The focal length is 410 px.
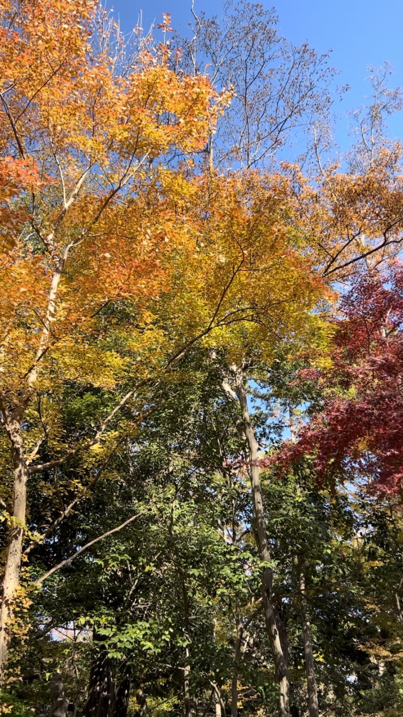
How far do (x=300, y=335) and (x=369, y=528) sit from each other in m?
3.48

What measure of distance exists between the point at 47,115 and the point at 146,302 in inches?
120

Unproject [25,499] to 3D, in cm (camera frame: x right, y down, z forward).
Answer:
(-194, 155, 456)

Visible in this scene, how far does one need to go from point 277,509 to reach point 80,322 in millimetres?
4621

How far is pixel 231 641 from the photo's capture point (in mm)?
10859

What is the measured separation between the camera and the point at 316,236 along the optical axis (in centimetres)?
842

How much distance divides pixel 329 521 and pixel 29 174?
7.04 m

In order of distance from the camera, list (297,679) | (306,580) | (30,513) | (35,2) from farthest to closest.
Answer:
1. (297,679)
2. (30,513)
3. (306,580)
4. (35,2)

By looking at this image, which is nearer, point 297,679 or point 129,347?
point 129,347

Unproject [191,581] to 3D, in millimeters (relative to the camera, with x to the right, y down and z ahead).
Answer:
(-155, 3627, 6750)

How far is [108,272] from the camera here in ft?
16.1

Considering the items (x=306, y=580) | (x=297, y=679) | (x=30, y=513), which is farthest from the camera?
(x=297, y=679)

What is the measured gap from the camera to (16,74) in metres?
5.04

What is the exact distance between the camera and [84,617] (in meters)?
6.16

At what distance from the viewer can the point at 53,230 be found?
5574 mm

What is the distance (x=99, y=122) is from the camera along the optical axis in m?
5.45

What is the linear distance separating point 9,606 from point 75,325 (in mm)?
2914

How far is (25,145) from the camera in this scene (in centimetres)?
591

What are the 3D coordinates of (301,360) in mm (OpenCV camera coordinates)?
(1798, 44, 7477)

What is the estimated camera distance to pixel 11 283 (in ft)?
12.9

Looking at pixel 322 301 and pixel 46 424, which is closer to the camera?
pixel 46 424

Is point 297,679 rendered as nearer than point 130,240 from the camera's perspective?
No

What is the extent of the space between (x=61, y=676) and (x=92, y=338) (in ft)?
17.4
